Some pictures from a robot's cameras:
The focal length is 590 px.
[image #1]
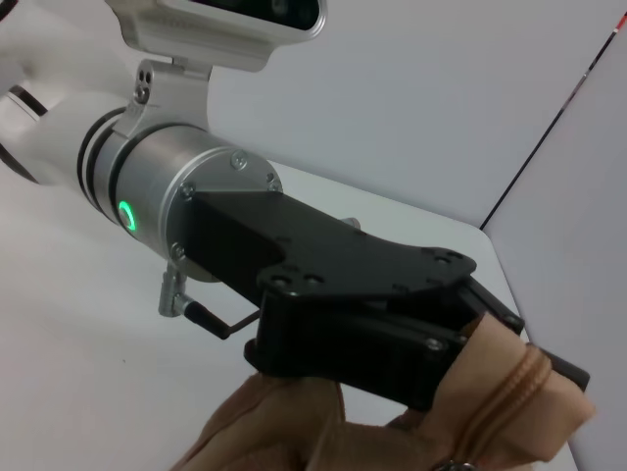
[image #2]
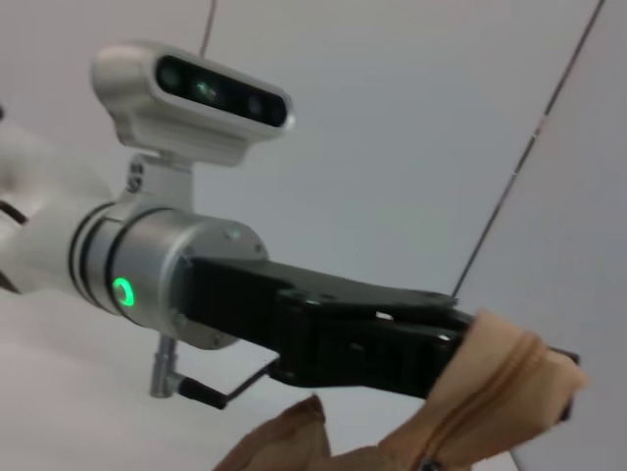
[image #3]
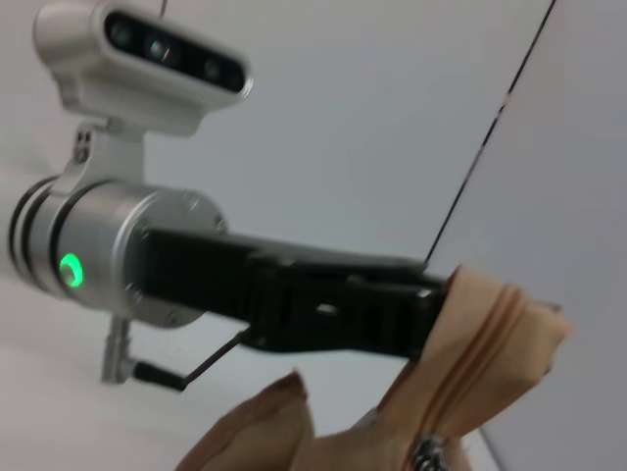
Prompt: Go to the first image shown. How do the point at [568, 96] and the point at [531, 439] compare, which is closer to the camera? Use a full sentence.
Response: Of the point at [568, 96] and the point at [531, 439], the camera is closer to the point at [531, 439].

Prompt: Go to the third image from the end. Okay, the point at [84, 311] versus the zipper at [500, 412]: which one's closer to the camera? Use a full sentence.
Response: Between the point at [84, 311] and the zipper at [500, 412], the one closer to the camera is the zipper at [500, 412].

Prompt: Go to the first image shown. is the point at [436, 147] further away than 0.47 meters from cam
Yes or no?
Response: Yes.

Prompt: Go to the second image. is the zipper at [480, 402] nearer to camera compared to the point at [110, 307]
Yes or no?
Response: Yes.

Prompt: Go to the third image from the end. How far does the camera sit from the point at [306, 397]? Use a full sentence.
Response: From the lens, the point at [306, 397] is about 0.165 meters away.

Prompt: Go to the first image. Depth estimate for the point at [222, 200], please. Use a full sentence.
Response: The point at [222, 200] lies at roughly 0.216 meters from the camera.

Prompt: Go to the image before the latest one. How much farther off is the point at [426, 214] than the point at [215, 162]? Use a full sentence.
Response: The front-to-back separation from the point at [215, 162] back to the point at [426, 214] is 0.452 meters.

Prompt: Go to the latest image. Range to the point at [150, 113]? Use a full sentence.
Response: The distance between the lens and the point at [150, 113] is 0.275 meters.

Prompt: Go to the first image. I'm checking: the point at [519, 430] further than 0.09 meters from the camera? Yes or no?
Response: Yes.

